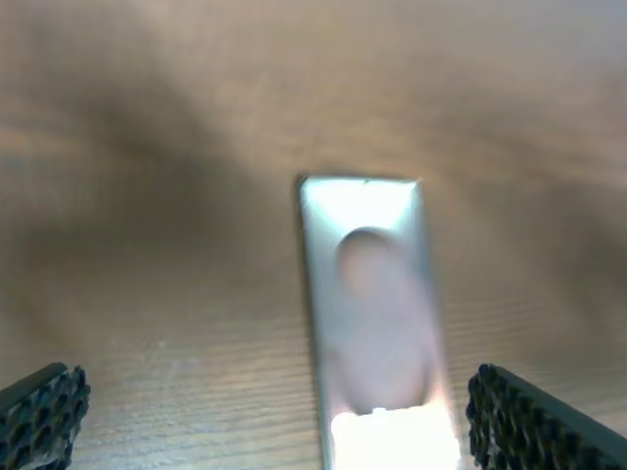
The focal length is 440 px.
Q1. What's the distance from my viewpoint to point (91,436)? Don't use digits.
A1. seventeen centimetres

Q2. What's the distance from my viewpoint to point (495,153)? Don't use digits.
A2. thirty-three centimetres

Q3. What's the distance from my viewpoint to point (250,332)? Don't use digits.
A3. twenty-one centimetres

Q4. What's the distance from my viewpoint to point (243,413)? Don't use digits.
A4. twenty centimetres

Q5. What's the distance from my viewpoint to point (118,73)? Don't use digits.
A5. twenty-one centimetres

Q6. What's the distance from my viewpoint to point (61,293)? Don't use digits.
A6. eighteen centimetres

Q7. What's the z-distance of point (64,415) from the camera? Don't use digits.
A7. nine centimetres

